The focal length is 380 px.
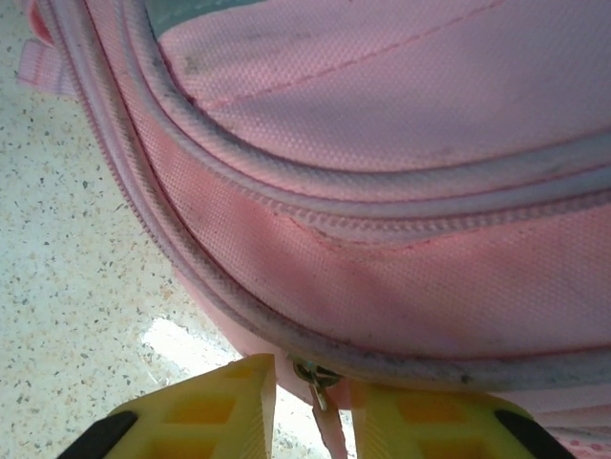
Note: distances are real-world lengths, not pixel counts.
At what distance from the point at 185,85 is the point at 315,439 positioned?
167 millimetres

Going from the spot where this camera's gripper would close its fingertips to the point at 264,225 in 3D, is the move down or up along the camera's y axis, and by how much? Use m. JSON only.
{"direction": "up", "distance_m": 0.036}

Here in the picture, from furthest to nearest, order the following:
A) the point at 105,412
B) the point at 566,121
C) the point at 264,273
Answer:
the point at 105,412, the point at 264,273, the point at 566,121

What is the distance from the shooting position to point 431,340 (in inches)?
2.64

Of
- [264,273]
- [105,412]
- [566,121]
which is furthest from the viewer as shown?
[105,412]

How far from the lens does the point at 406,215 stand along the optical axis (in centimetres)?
6.0

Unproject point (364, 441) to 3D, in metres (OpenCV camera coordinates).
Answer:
(0.011, 0.041, 0.073)

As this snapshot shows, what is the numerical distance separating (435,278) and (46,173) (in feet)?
0.739

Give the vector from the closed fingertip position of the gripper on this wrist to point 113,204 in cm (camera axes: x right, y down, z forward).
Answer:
(-10.6, -5.0, 10.7)

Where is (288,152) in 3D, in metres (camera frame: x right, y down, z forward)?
(-0.003, -0.014, 0.065)

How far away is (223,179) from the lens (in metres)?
0.071

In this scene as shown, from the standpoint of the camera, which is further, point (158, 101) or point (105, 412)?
point (105, 412)

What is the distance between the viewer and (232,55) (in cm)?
6.7

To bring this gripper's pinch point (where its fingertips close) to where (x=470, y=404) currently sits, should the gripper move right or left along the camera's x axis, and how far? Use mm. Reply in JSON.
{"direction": "right", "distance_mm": 27}

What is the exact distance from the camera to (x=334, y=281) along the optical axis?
0.229ft

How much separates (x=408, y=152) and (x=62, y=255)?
0.689ft

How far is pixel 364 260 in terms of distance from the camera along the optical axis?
66mm

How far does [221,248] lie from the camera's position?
0.079 meters

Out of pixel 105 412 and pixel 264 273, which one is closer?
pixel 264 273

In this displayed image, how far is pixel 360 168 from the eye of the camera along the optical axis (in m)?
0.062

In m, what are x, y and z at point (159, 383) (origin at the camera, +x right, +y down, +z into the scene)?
(-0.076, 0.078, 0.192)

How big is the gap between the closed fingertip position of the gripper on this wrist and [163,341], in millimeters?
126

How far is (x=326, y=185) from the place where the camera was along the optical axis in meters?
0.063

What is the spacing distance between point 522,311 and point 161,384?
18.3 centimetres

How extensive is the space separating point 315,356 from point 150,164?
5.4 centimetres

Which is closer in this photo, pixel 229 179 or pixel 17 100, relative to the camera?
pixel 229 179

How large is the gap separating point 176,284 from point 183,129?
136 mm
